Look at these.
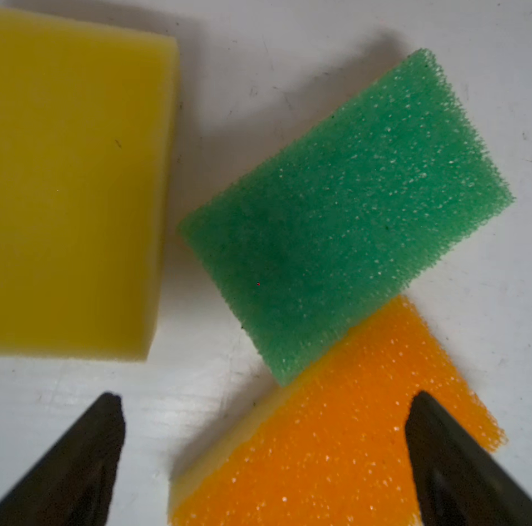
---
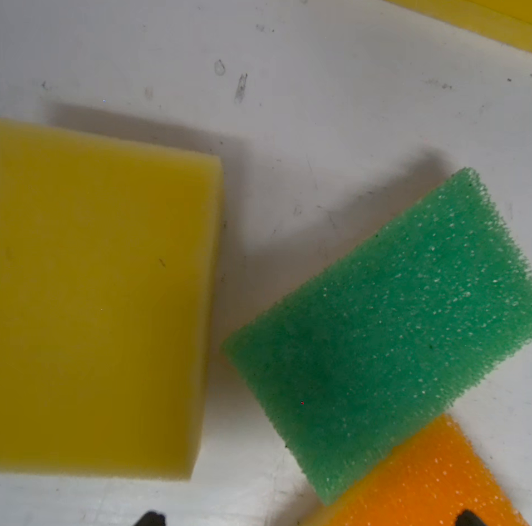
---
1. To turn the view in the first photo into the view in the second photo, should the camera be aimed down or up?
Up
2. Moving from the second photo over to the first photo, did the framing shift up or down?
Down
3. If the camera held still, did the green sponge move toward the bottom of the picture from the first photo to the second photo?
Yes
